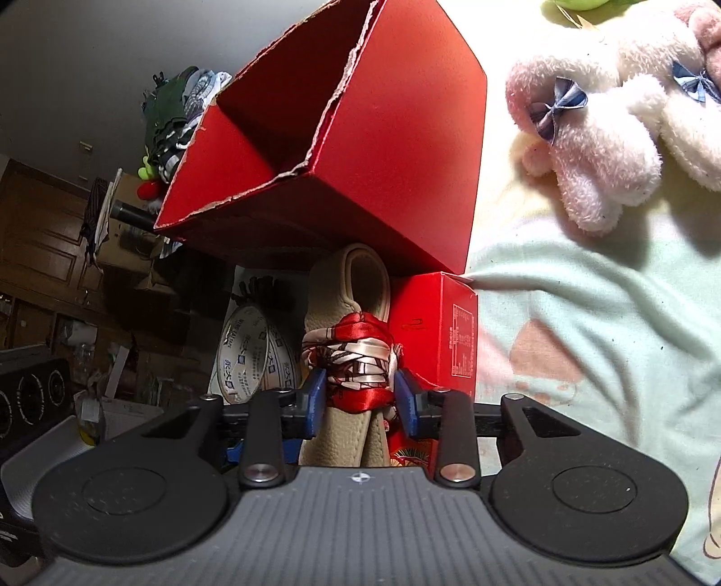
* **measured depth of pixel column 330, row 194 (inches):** 5.1
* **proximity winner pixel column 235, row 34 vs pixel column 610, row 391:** pixel column 610, row 391
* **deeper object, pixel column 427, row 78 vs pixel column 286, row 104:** pixel column 286, row 104
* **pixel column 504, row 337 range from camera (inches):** 6.9
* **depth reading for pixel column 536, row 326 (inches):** 6.5
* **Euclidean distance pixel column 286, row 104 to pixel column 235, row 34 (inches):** 19.1
